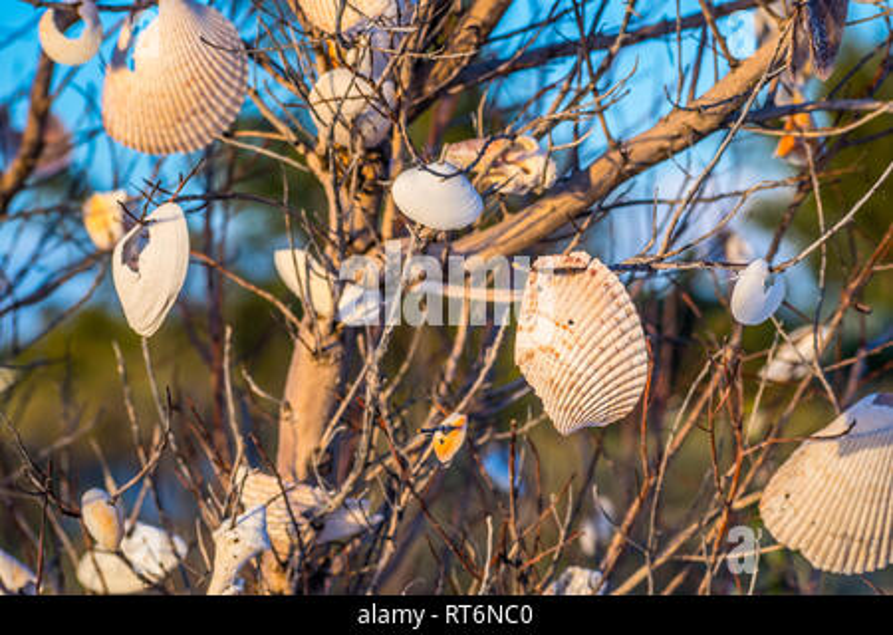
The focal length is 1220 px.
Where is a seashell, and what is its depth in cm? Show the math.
Location: (580, 342)
Endpoints: (560, 256), (600, 425)
Size in pixels = √((600 − 560)² + (425 − 256)²) = 174 px
Actual size ≈ 8.0 cm
Distance from the camera = focal length × actual size ÷ size in pixels = 1220 × 8.0 ÷ 174 = 56.1 cm
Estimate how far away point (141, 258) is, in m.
0.535
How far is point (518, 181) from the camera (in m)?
0.567
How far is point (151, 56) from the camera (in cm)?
60.4
